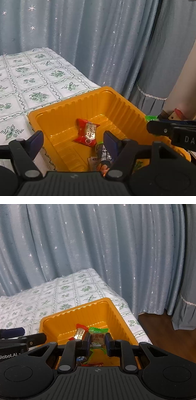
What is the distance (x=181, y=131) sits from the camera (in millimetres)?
122

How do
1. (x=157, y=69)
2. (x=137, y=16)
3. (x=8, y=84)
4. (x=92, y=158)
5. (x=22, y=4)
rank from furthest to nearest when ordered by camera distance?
(x=157, y=69) > (x=137, y=16) > (x=22, y=4) > (x=8, y=84) > (x=92, y=158)

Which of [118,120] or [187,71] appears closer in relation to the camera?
[118,120]

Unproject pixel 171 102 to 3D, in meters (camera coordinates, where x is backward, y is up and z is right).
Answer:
(-1.457, -0.045, 0.848)

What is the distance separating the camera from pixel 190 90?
4.237 ft

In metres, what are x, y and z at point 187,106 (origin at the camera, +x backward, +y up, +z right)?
(-1.372, -0.092, 1.022)

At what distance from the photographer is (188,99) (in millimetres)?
1344

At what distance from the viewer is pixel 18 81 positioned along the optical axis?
1.305 ft

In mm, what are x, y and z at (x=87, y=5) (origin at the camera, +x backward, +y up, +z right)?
(-712, 548, -40)

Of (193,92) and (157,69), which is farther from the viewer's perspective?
(193,92)

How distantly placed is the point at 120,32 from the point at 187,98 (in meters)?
1.009

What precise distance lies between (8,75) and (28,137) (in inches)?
10.67

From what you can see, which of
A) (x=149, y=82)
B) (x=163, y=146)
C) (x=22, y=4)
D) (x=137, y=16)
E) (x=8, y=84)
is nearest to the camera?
(x=163, y=146)

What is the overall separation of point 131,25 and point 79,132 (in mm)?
1038

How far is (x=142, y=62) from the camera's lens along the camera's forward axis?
1.241m

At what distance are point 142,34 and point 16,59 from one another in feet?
3.381

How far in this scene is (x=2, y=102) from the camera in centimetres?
31.5

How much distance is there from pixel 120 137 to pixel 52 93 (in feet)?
0.722

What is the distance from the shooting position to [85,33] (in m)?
0.822

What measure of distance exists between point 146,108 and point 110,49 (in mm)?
653

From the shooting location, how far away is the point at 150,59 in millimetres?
1137

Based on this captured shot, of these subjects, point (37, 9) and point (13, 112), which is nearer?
point (13, 112)

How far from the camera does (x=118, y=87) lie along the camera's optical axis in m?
1.398
